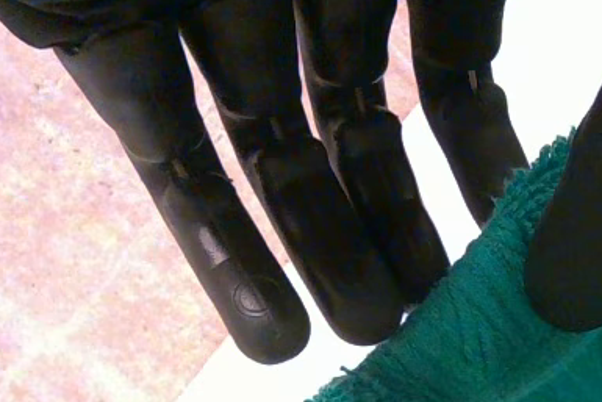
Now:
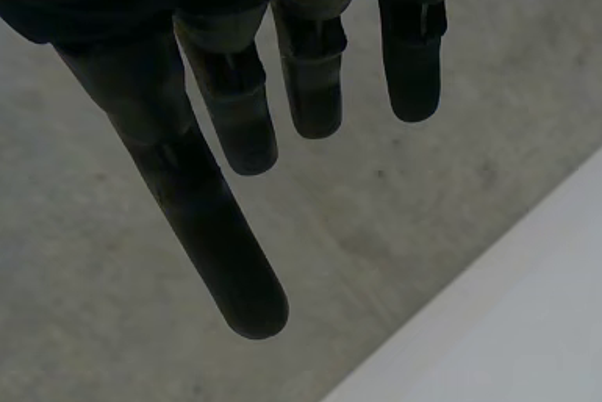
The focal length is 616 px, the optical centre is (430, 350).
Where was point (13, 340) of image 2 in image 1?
[0, 139]
